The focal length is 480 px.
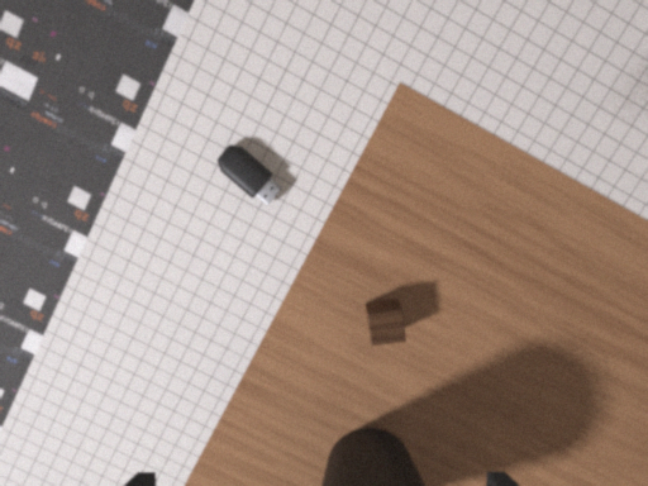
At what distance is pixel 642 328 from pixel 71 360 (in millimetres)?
374

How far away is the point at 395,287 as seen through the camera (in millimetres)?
308

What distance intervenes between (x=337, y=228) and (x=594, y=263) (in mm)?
163

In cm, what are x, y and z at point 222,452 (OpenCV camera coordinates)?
(-7.0, 14.4, 33.2)

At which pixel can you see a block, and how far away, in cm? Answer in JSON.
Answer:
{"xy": [385, 322], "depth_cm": 29.0}

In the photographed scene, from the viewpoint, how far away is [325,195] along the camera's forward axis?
298mm

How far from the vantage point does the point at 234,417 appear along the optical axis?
1.071ft

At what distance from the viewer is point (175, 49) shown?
0.930 feet

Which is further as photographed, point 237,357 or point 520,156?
point 237,357

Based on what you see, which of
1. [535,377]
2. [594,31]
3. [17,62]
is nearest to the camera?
[594,31]

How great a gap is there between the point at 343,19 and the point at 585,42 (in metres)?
0.14

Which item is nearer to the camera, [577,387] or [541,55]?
[541,55]

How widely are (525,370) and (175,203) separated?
251mm

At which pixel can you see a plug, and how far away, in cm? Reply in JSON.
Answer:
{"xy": [248, 174], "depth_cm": 28.5}

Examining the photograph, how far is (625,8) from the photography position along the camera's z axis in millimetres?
275

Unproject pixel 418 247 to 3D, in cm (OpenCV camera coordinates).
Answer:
(5.9, 0.3, 30.3)

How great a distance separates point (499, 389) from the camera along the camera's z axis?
1.049 feet

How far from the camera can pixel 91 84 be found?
99.9cm

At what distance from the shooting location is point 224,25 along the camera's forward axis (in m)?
0.28
